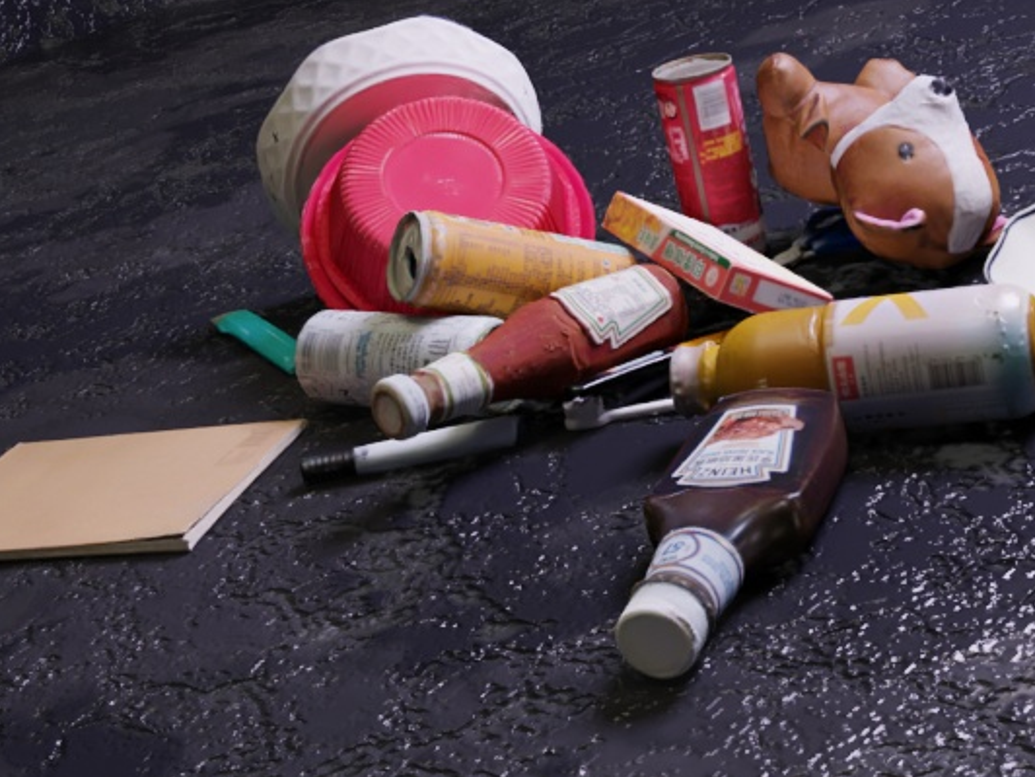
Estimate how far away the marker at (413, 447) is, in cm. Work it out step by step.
Edges: (302, 476), (523, 427)
Physical span across the line of sight ≈ 12.6 cm
Apparent span = √((523 − 302)² + (476 − 427)²) = 226 px
Focal length ≈ 1790 px
Depth = focal length × physical span ÷ apparent span = 1790 × 12.6 ÷ 226 = 99.8 cm
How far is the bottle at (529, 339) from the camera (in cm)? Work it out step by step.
Edges: (375, 423), (682, 287)
Physical span across the line of sight ≈ 18.7 cm
Apparent span = √((682 − 375)² + (423 − 287)²) = 336 px
Depth = focal length × physical span ÷ apparent span = 1790 × 18.7 ÷ 336 = 99.6 cm
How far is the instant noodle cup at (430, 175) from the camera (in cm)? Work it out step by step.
Edges: (302, 259), (567, 158)
Physical span across the line of sight ≈ 18.2 cm
Apparent span = √((567 − 302)² + (259 − 158)²) = 284 px
Depth = focal length × physical span ÷ apparent span = 1790 × 18.2 ÷ 284 = 114.7 cm
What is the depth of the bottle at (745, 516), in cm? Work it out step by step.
Edges: (833, 396), (620, 655)
Physical span across the line of sight ≈ 15.2 cm
Apparent span = √((833 − 620)² + (655 − 396)²) = 335 px
Depth = focal length × physical span ÷ apparent span = 1790 × 15.2 ÷ 335 = 81.2 cm
